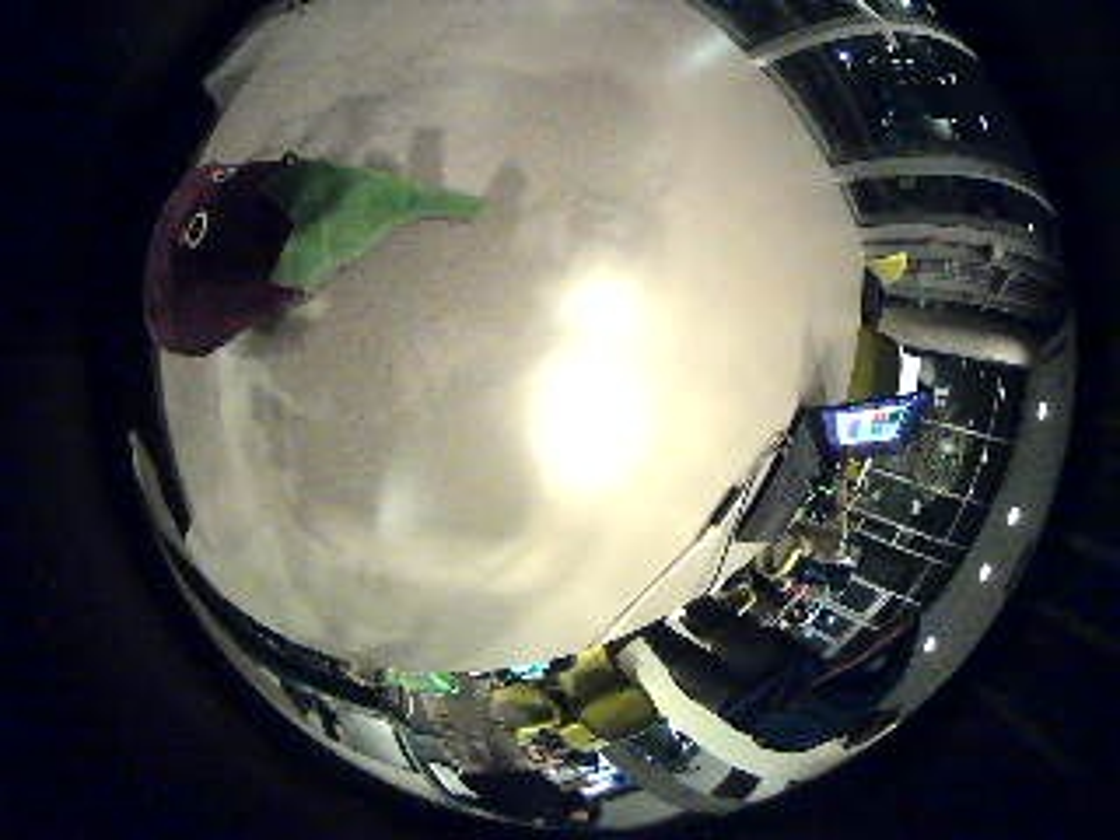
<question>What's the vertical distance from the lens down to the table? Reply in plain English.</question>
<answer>The camera is at 154 mm.</answer>
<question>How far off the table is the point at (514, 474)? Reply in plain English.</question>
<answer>Its height is 0 mm.</answer>
